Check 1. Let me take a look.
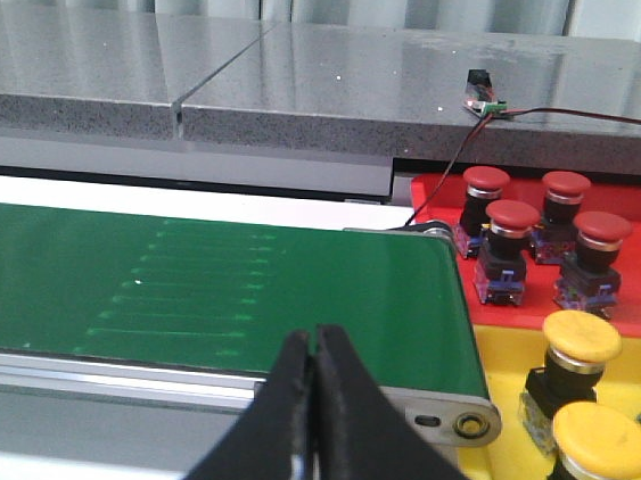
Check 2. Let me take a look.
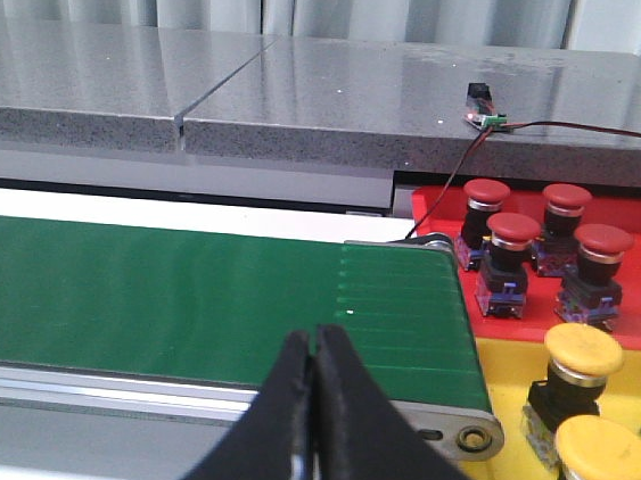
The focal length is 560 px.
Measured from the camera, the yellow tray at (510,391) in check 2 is 0.372 m away.
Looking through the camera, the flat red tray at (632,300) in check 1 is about 0.452 m away.
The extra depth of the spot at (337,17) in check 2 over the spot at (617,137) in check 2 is 0.543 m.
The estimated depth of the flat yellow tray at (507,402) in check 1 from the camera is 0.357 m.
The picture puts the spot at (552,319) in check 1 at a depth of 0.304 m.
